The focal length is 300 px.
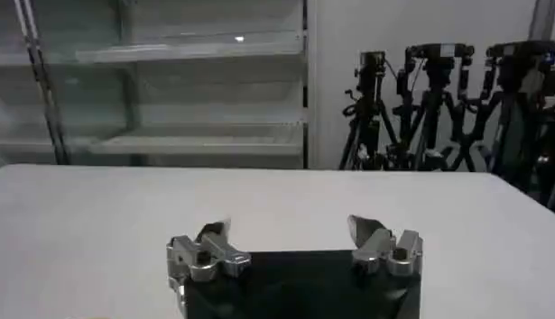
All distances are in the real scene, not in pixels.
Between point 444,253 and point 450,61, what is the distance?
3.229 ft

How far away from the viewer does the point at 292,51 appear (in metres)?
1.071

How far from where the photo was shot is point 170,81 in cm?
151.1

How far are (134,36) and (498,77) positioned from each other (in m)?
1.630

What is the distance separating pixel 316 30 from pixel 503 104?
2.846 ft

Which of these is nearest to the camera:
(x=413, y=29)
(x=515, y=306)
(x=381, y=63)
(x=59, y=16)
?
(x=515, y=306)

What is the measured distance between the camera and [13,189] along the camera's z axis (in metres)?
0.637

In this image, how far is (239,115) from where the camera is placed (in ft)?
4.931

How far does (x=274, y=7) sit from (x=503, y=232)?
1.307 metres

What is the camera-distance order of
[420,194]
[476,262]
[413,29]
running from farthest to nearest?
[413,29], [420,194], [476,262]

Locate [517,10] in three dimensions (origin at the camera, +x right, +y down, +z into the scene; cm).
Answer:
(112.8, -70.0, 136.8)

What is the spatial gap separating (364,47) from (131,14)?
115.1 centimetres

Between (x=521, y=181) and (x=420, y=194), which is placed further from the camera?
(x=521, y=181)

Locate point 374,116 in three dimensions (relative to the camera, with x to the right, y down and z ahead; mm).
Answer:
(357, -156, 1084)

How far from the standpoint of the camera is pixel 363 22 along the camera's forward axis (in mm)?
1444

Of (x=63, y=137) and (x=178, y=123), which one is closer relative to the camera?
(x=63, y=137)

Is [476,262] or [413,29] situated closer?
[476,262]

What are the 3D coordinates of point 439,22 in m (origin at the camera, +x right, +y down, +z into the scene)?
(0.780, -0.663, 1.415)

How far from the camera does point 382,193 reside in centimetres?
54.2

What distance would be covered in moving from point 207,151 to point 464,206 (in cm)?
92.4

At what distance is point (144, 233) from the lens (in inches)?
17.26

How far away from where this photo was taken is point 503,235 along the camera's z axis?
1.292 ft

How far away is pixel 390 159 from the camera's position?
120.5 cm
